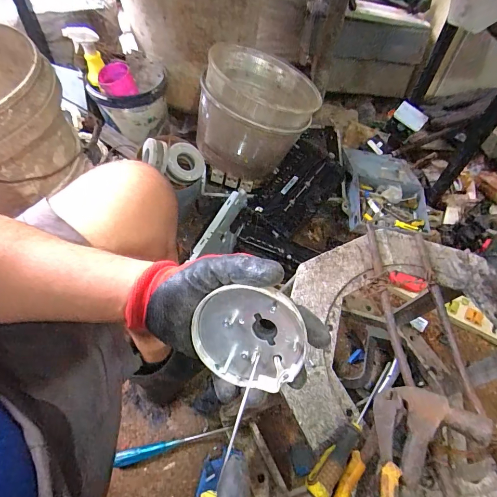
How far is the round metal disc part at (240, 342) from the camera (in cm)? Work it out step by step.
Edge pixels: (191, 339), (307, 339)
Real size ~ 9.5 cm
Apparent size = 307 - 191 = 116 px
Focal length ~ 330 px
Depth = focal length * real size / apparent size = 330 * 9.5 / 116 = 27.0 cm
